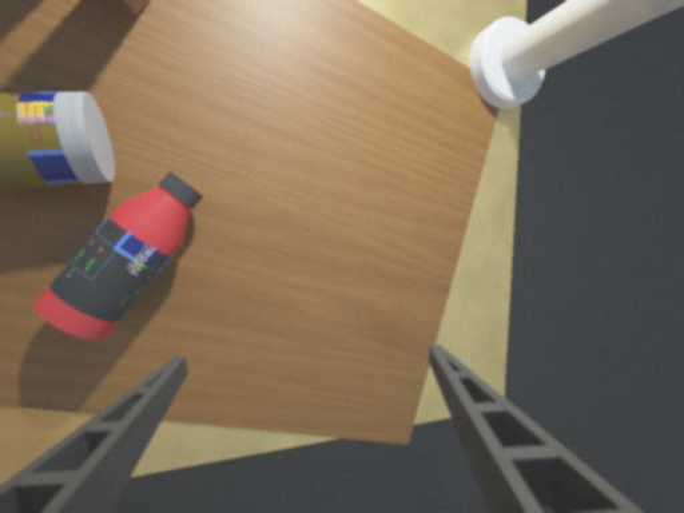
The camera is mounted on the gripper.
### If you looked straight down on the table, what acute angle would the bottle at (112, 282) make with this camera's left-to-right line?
About 52°

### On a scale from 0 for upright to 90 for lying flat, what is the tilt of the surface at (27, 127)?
About 89°

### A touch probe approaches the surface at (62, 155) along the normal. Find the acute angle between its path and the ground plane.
About 57°

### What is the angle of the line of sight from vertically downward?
About 21°

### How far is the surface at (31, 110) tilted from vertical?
About 67°

